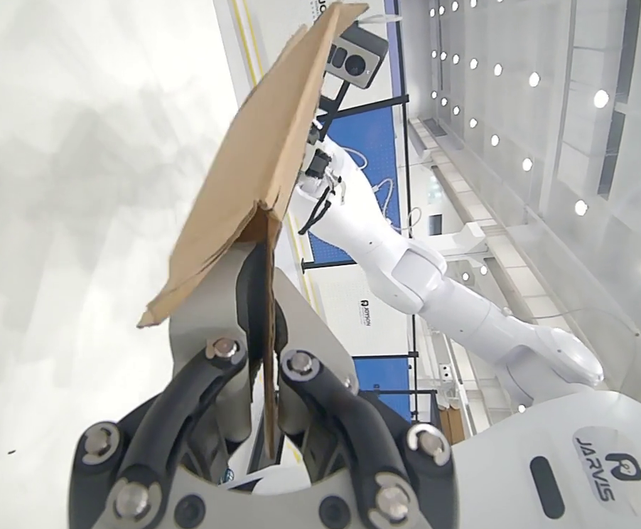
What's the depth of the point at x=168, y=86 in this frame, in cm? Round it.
approx. 40 centimeters
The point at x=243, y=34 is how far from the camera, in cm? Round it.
approx. 262 centimeters
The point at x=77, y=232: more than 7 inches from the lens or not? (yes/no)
yes
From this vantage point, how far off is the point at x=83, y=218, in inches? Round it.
approx. 10 inches
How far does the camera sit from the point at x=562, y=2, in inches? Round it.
approx. 161 inches
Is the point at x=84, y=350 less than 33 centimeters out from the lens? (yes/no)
yes
